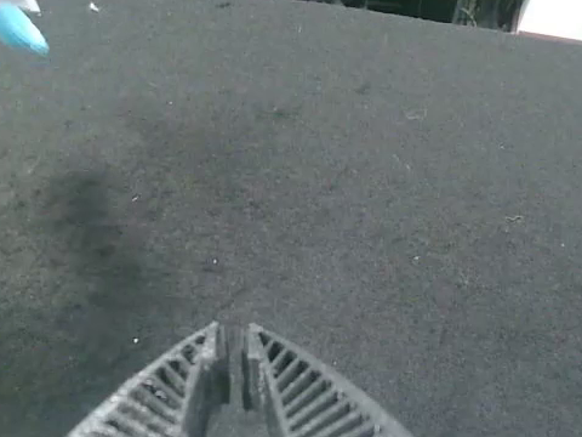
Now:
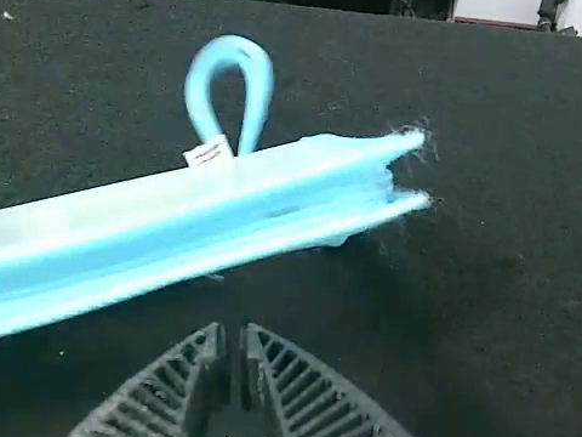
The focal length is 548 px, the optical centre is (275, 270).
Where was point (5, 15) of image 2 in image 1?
[91, 6]
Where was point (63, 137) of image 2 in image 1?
[143, 129]
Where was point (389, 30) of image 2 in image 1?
[470, 42]
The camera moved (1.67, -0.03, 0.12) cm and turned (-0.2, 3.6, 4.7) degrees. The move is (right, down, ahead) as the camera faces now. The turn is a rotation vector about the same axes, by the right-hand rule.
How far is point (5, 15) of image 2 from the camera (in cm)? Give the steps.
In image 1: (91, 6)
Lens distortion: small
Corrected for the turn = (91, 6) rotated by (0.2, -3.6, -4.7) degrees = (30, 15)
Parallax in x = 30 − 5 = 25 px
Pixels from centre = 30 − 275 = -245 px
Depth = (focal length × move right − pixels from centre × move ahead) ÷ parallax = (548 × 1.67 − (-245) × 0.12) ÷ 25 = (915.16 − (-29.4)) ÷ 25 = 944.56 ÷ 25 = 37.8 cm
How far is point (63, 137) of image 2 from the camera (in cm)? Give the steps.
In image 1: (143, 129)
Lens distortion: small
Corrected for the turn = (143, 129) rotated by (0.2, -3.6, -4.7) degrees = (94, 137)
Parallax in x = 94 − 63 = 31 px
Pixels from centre = 94 − 275 = -181 px
Depth = (focal length × move right − pixels from centre × move ahead) ÷ parallax = (548 × 1.67 − (-181) × 0.12) ÷ 31 = (915.16 − (-21.72)) ÷ 31 = 936.88 ÷ 31 = 30.2 cm
